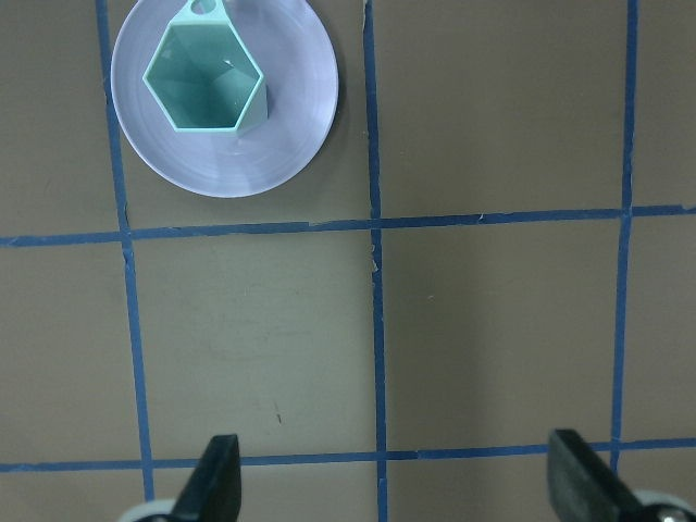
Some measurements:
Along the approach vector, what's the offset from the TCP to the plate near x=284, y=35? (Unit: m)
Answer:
0.326 meters
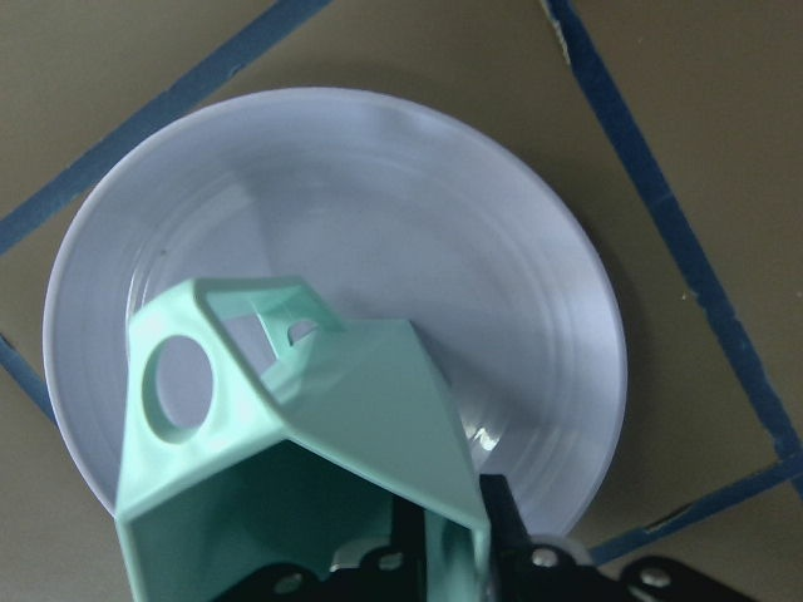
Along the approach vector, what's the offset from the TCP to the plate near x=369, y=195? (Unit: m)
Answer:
0.049 meters
